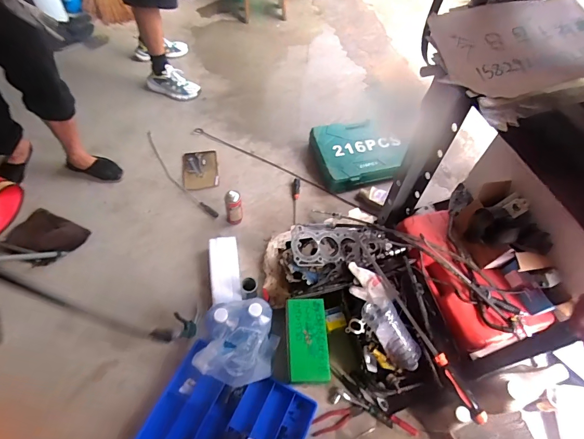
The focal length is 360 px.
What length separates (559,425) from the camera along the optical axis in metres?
1.150

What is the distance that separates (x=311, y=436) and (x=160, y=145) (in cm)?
134.1

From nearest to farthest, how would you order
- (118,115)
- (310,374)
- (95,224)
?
(310,374) → (95,224) → (118,115)

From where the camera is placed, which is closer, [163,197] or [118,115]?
[163,197]

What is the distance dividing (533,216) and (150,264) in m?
1.385

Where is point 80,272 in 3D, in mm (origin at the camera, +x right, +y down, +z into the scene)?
(-759, 188, 1305)

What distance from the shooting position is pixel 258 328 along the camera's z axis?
1037mm

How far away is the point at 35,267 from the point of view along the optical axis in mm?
1299

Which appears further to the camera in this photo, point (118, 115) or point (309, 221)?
point (118, 115)

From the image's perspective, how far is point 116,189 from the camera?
1526 mm

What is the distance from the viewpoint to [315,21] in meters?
2.299

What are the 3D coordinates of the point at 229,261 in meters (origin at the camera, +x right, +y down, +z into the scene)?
(-0.228, 0.152, 1.319)

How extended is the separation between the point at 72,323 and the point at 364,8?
237.6cm

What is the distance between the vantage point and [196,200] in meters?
1.518

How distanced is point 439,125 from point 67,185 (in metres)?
1.486

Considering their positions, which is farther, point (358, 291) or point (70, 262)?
point (70, 262)

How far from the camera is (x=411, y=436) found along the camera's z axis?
1.124 m

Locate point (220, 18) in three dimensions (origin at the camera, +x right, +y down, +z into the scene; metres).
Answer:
(-0.438, -1.236, 2.239)

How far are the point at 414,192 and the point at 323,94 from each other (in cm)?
83.0

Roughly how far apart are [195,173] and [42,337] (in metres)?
0.806

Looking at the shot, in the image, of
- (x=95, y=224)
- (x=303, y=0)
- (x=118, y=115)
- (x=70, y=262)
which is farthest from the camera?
(x=303, y=0)

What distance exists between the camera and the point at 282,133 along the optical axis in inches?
69.51

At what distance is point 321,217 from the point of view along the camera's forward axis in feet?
4.845
